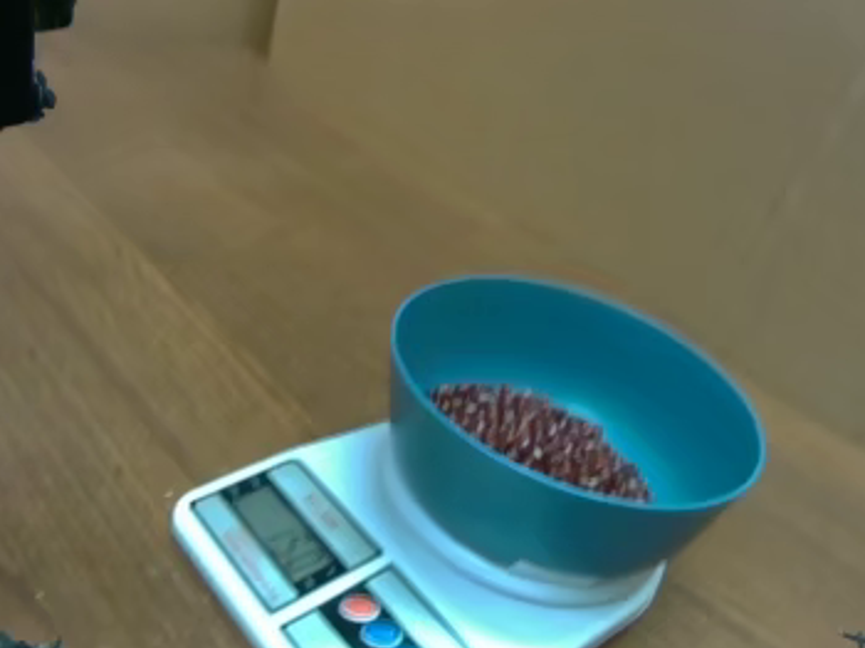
What's the distance from my viewpoint to the white scale? (in mm)
=> Roughly 313 mm.
Judging by the image, how wide do you think the blue bowl @ (488, 330) is? (in mm)
=> Roughly 156 mm.
Checking: how far is the blue bowl @ (488, 330) from my camera right now? (in mm)
=> Roughly 413 mm.
